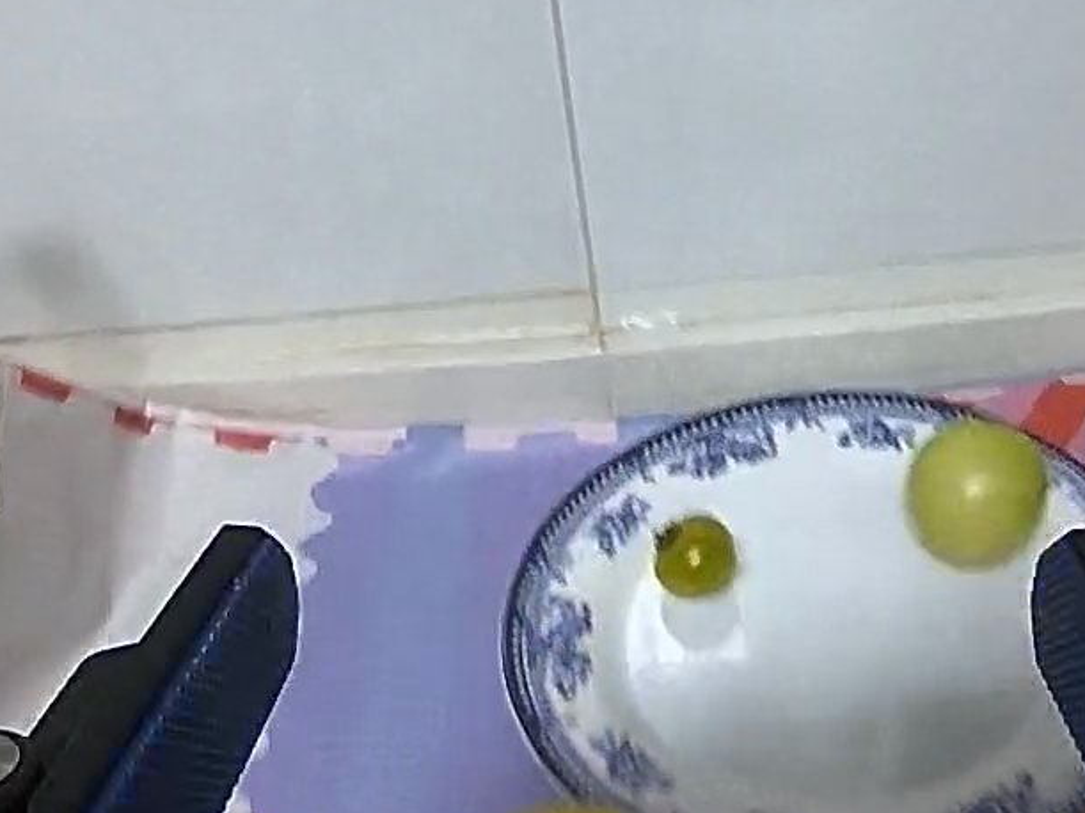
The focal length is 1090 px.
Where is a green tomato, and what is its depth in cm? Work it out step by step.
Location: (977, 489)
Edge pixels: (941, 560), (1008, 427)
Span in pixels = √((1008 − 941)² + (560 − 427)²) = 149 px
Real span ≈ 4.9 cm
Distance = focal length × real span ÷ span in pixels = 1090 × 4.9 ÷ 149 = 35.8 cm
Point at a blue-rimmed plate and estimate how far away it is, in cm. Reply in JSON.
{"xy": [849, 721], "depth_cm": 30.5}
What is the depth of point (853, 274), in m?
0.426
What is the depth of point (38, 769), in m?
0.068
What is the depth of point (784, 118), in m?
0.394
